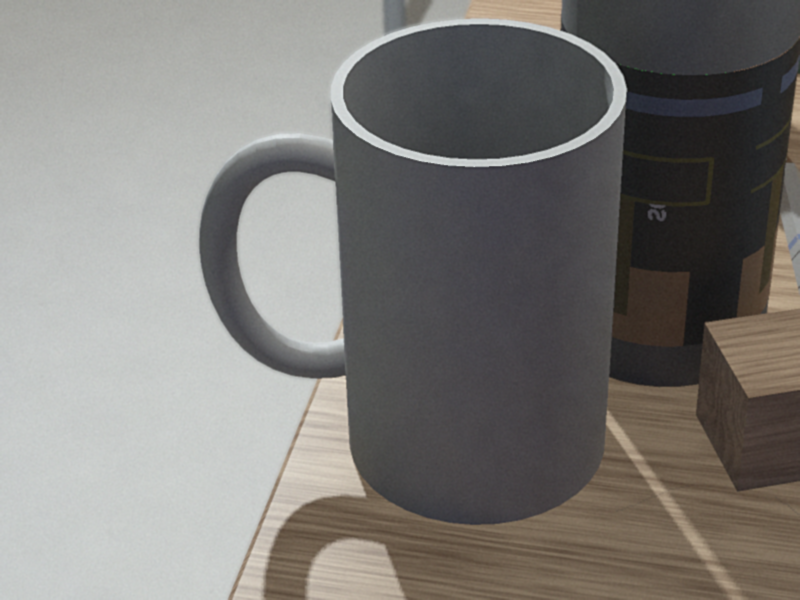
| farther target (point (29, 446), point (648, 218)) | point (29, 446) |
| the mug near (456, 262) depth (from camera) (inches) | 16.2 |
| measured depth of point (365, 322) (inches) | 17.3 |
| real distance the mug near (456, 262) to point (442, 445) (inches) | 2.3 |
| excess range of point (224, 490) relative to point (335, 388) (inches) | 42.1 |
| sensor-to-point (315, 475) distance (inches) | 18.8 |
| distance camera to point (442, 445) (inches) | 17.6 |
